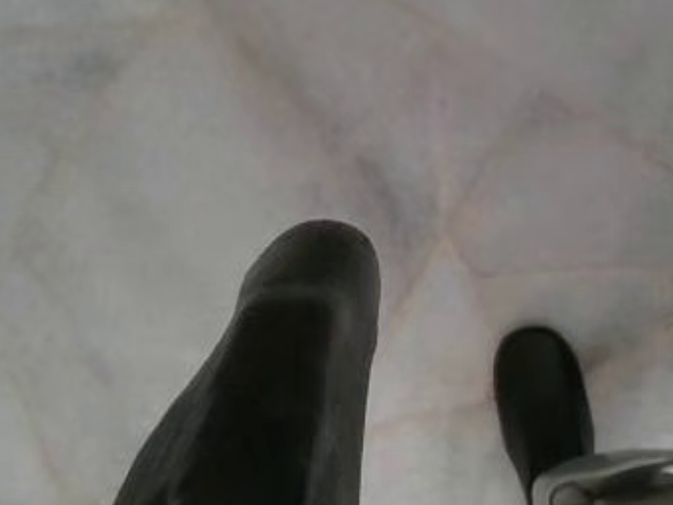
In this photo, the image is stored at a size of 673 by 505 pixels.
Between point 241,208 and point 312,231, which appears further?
point 241,208

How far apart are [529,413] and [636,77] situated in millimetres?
289

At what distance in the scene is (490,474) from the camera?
65.7 centimetres

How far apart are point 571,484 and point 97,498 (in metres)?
0.471

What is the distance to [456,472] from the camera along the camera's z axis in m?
0.663

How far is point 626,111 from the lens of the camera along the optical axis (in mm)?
630

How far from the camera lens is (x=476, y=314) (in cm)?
65.6

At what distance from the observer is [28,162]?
2.402ft

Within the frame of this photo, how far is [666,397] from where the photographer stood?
62.7 centimetres

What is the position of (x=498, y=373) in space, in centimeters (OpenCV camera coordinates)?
(13.2, 9.9, 64.6)

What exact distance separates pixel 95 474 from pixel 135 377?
88 mm

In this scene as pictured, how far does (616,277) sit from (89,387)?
17.94 inches

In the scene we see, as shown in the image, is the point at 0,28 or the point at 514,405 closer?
the point at 514,405

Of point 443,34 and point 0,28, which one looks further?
point 0,28

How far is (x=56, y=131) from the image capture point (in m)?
0.727

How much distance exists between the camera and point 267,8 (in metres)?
0.687

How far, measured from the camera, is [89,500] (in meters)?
0.727

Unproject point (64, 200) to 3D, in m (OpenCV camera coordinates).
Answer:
(-0.233, -0.047, 0.727)

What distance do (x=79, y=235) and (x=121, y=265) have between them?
0.045 meters

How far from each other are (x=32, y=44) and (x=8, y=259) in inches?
7.45

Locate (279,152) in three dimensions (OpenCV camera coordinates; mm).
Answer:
(-47, -86, 688)

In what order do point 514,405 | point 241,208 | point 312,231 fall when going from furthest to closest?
point 241,208 → point 514,405 → point 312,231

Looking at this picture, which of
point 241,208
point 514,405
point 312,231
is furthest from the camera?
point 241,208
